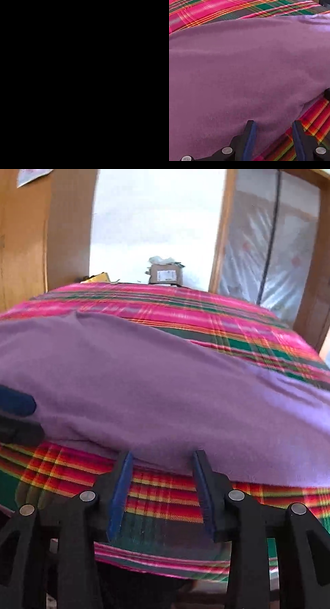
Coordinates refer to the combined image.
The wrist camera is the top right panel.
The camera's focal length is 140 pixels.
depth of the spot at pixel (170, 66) 161mm
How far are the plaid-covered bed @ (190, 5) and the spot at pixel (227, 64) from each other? 304mm
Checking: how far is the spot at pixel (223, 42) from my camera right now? 190mm
